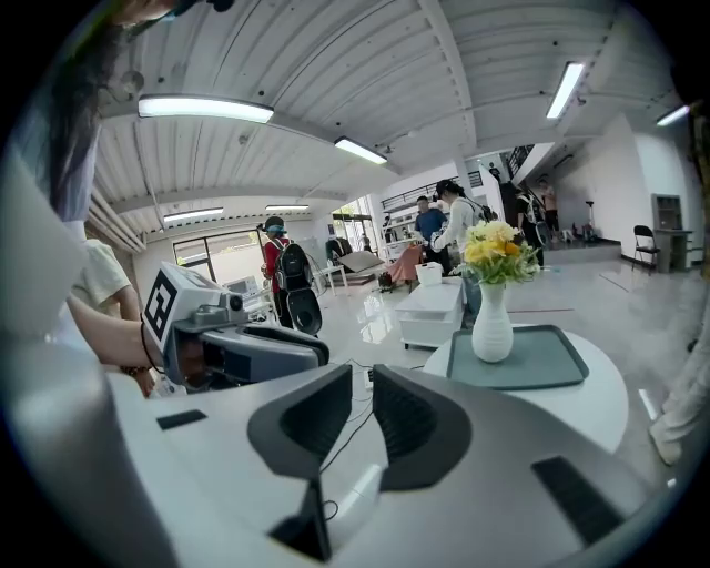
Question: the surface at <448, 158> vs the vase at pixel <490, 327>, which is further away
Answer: The farther one is the surface at <448, 158>.

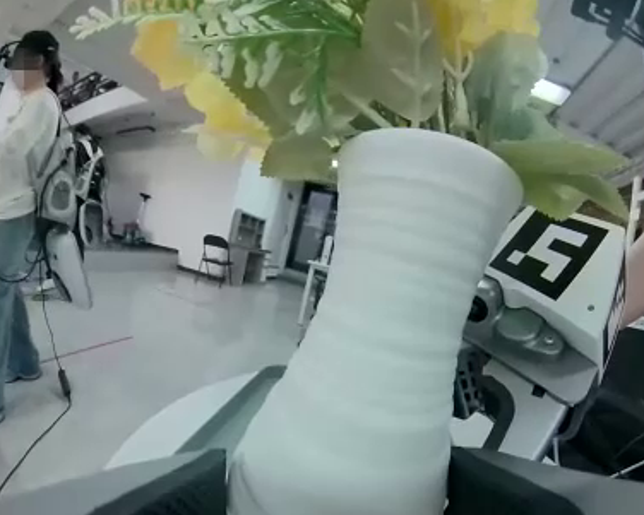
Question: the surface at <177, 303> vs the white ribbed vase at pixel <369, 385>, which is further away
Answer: The farther one is the surface at <177, 303>.

